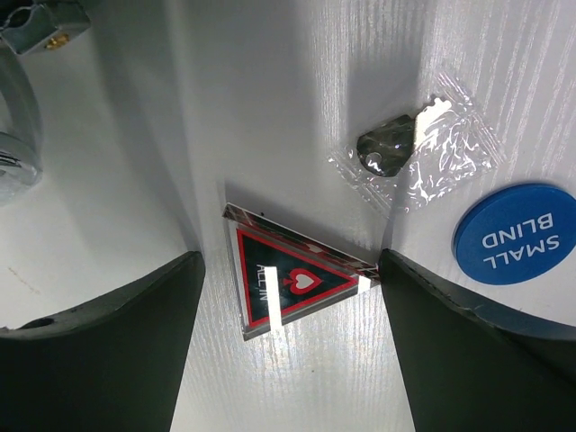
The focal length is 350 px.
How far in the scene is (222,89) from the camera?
0.111 m

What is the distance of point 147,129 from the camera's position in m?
0.118

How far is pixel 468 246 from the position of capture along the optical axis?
14.1 centimetres

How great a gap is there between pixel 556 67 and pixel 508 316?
8.1 cm

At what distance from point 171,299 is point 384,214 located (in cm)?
8.3

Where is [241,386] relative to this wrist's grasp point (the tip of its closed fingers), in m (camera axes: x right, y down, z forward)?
(-0.028, 0.079, 0.051)

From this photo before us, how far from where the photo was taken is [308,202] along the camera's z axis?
0.134 metres

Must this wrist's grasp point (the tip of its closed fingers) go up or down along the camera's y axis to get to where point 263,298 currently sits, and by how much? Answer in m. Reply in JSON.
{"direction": "down", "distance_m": 0.018}

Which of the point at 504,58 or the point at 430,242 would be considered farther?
the point at 430,242

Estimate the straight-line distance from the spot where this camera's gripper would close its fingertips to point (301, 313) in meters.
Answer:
0.029

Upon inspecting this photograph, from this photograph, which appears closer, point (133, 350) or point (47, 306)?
point (133, 350)

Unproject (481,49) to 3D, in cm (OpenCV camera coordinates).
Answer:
(5.7, -5.1, 10.4)

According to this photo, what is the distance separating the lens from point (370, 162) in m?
0.125

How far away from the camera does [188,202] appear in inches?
5.28

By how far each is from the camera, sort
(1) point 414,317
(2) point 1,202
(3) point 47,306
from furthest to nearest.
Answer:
(3) point 47,306
(2) point 1,202
(1) point 414,317

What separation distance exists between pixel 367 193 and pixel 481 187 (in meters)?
0.042

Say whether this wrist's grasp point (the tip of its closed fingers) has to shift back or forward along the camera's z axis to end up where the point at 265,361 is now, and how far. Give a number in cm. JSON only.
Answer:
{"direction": "forward", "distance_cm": 3.8}

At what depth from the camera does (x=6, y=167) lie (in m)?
0.117

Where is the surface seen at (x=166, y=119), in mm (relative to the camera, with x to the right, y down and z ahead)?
(-42, -33, 117)

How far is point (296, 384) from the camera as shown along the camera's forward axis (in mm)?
199

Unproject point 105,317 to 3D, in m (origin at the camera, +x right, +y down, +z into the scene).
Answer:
(-0.042, 0.022, 0.079)

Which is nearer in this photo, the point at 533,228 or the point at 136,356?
the point at 136,356

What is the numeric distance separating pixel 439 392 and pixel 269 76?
102 millimetres

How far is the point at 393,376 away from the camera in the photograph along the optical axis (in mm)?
195

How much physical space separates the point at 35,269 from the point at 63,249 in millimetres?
20

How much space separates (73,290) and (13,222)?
39 mm

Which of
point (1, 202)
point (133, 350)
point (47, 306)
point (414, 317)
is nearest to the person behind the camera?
point (133, 350)
